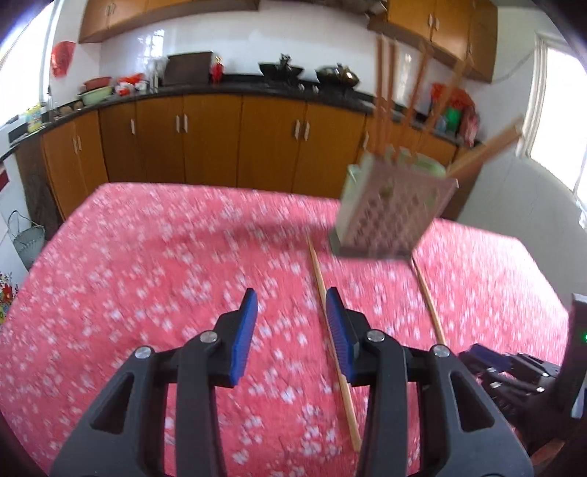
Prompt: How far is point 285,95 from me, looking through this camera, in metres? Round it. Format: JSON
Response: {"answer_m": 1.08}

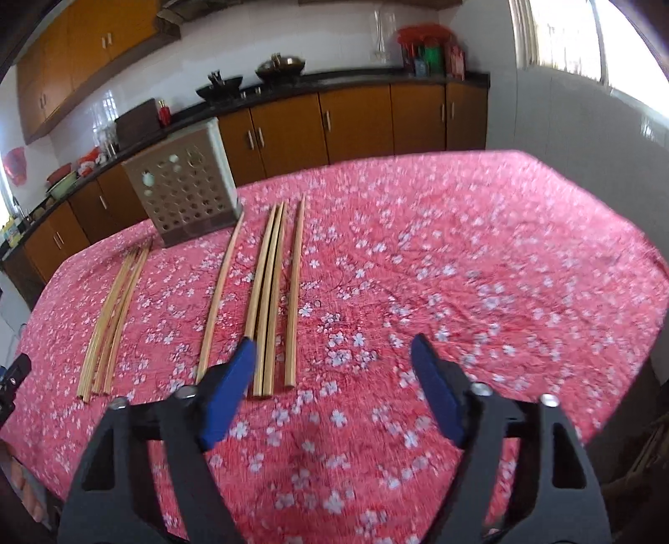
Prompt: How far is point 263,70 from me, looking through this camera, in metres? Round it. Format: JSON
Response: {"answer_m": 1.13}

